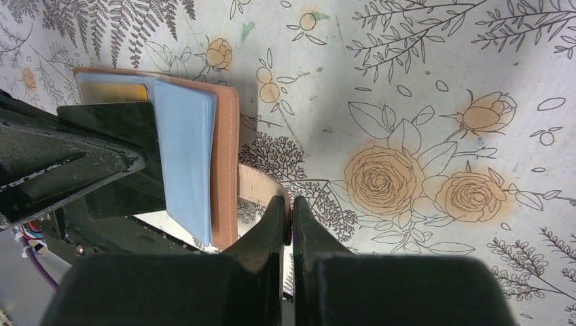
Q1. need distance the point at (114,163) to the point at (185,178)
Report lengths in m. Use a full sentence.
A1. The point at (114,163) and the point at (185,178) are 0.052 m apart.

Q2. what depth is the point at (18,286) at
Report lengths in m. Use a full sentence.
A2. The range from the camera to the point at (18,286) is 0.496 m.

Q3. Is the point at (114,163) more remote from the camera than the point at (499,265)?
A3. Yes.

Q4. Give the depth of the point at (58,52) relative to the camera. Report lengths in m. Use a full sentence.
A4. The distance from the camera to the point at (58,52) comes out to 0.235 m.

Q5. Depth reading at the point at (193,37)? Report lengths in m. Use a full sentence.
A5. The point at (193,37) appears at a camera distance of 0.174 m.

